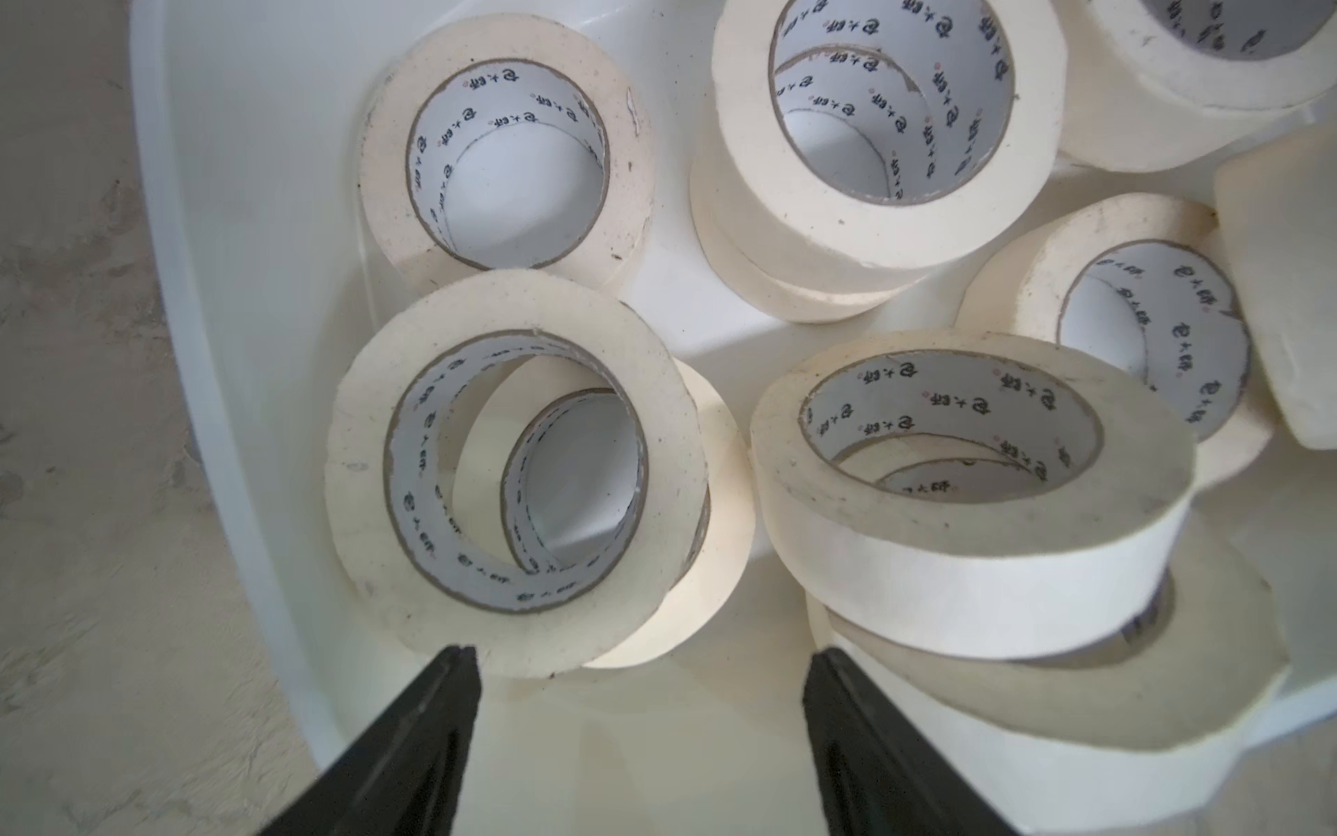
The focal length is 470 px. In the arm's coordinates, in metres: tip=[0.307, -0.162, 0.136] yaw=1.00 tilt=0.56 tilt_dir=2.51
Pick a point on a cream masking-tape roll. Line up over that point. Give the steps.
Cream masking-tape roll: pixel (1111, 283)
Going straight down, the gripper lands at: (649, 605)
Gap right in the picture ≈ 0.218 m
Gap up in the picture ≈ 0.115 m
Picture right, in the arm's axes = (cos(yaw), sin(yaw)) = (cos(1.00), sin(1.00)) = (0.540, 0.841)
Picture up, in the arm's axes = (-sin(yaw), cos(yaw)) = (-0.841, 0.540)
Move = gap right × picture right + gap up × picture up = 0.218 × (0.540, 0.841) + 0.115 × (-0.841, 0.540) = (0.021, 0.245) m
Goal = tip + move = (0.307, -0.162) + (0.021, 0.245) = (0.328, 0.083) m
Distance to move = √(0.021² + 0.245²) = 0.246 m
Already lined up (within 0.02 m)? 0.246 ≥ 0.02, so no
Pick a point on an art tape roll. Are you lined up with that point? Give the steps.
Art tape roll: pixel (540, 622)
Going straight down, the gripper lands at: (649, 605)
Gap right in the picture ≈ -0.031 m
Gap up in the picture ≈ -0.005 m
Picture right, in the arm's axes = (cos(yaw), sin(yaw)) = (cos(1.00), sin(1.00)) = (0.540, 0.841)
Picture up, in the arm's axes = (-sin(yaw), cos(yaw)) = (-0.841, 0.540)
Move = gap right × picture right + gap up × picture up = -0.031 × (0.540, 0.841) + (-0.005) × (-0.841, 0.540) = (-0.013, -0.029) m
Goal = tip + move = (0.307, -0.162) + (-0.013, -0.029) = (0.294, -0.191) m
Distance to move = √((-0.013)² + (-0.029)²) = 0.032 m
Lined up (within 0.02 m)? 0.032 ≥ 0.02, so no
